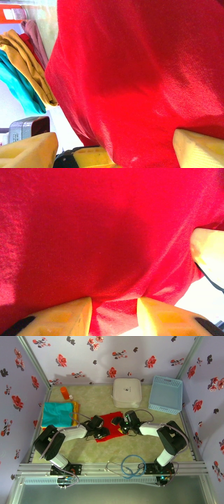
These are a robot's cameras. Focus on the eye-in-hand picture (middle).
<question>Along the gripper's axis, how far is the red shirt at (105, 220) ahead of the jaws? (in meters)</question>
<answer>0.007 meters</answer>
